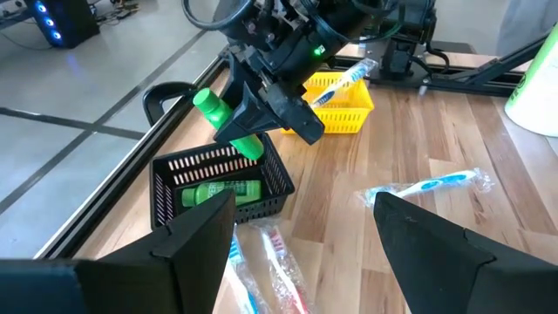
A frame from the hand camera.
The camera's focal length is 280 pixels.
Between the yellow tray near (343, 112) and the black basket near (210, 162), the object the gripper's fingertips would have to travel farther to reach is the yellow tray.
If the green bottle near (215, 110) were picked up and set down at the yellow tray near (343, 112), it would have traveled across the image to the right.
The way the black basket near (210, 162) must go, vertically in the frame, to land at the green bottle near (215, 110) is up.
